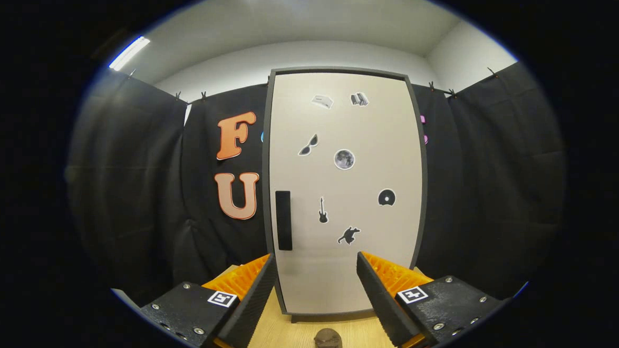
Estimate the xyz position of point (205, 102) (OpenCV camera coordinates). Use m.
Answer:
(-0.742, -0.597, 0.972)

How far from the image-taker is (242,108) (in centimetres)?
91.8

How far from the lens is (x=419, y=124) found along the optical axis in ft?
1.029

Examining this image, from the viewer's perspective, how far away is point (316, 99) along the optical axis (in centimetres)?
33.5

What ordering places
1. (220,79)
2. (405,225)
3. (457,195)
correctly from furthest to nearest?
(220,79) → (457,195) → (405,225)

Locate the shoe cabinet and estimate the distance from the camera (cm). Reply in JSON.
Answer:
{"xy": [345, 193], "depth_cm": 32.3}

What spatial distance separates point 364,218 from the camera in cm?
31.9

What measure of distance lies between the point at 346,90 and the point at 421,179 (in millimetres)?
269

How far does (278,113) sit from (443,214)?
1.098m

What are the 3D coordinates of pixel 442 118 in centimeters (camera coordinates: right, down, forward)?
(84.0, -42.8, 81.1)

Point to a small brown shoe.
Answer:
(329, 346)

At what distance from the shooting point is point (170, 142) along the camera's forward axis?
86.2 centimetres

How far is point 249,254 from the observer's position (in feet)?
2.960

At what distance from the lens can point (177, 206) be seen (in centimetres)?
87.7

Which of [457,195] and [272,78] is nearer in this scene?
[272,78]

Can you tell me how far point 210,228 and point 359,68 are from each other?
118.7 cm

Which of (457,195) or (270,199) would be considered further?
(457,195)

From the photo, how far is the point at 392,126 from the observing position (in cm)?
31.9

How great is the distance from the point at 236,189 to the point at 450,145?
132.9 cm

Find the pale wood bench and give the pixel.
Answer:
[298,340]

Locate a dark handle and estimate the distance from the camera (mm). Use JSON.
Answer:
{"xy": [283, 220], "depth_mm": 315}
